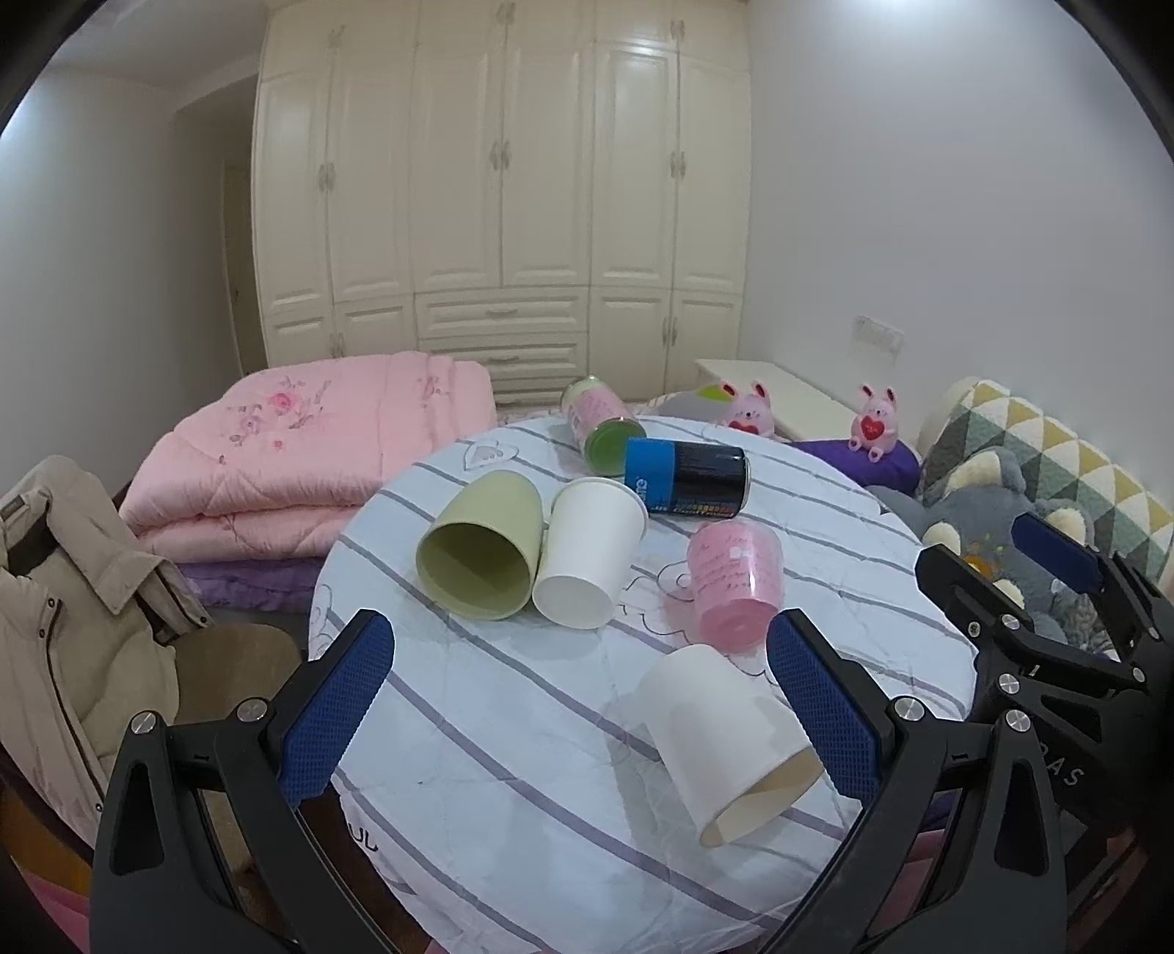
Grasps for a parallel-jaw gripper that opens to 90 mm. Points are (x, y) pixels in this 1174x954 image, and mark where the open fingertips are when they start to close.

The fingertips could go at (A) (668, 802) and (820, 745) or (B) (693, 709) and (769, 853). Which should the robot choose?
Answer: A

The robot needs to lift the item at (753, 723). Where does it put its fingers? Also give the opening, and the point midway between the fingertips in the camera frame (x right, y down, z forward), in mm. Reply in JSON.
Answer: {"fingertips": [[631, 773], [787, 700]], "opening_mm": 88, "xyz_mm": [64, 116, 176]}

